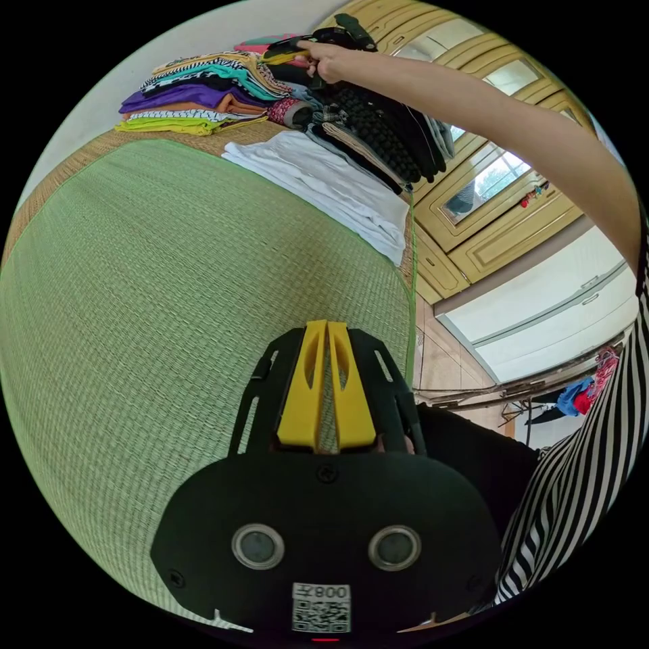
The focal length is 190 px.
what's the real distance the spot at column 167, row 429 to the spot at column 443, row 283
Use metres. Number only.
Answer: 1.596
Are the camera and the spot at column 333, row 292 separated by more than 0.5 metres?
Answer: No
How far is it from the spot at column 227, row 184 over to the spot at column 295, row 198, in metres? Number only.
Answer: 0.116
Looking at this photo, what's the depth of the spot at column 193, row 217, in metres? Number only.
Answer: 0.181
Give me the range from the camera to the spot at column 295, row 198. Use metres. Number only.
Answer: 0.273
The spot at column 193, row 217 from the spot at column 395, row 479, distance, in metres? Number only.
Answer: 0.301
i need the depth for the spot at column 395, row 479
Use metres. Number only.
Answer: 0.044
